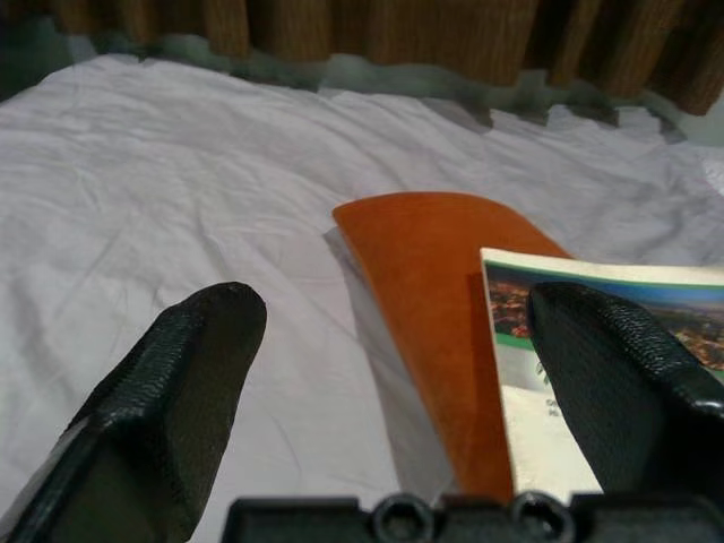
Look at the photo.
pixel [160, 77] or pixel [562, 396] in front: Pixel [562, 396].
pixel [285, 448] depth: 354 millimeters.
pixel [5, 236] z-depth: 505 millimeters.
spatial distance pixel [562, 396] to pixel [489, 118]: 905 millimeters.
pixel [63, 49] distance from viewpoint: 957 millimeters.
pixel [608, 339] distance from lens: 73 millimeters.
depth at pixel [489, 118]: 910 millimeters.
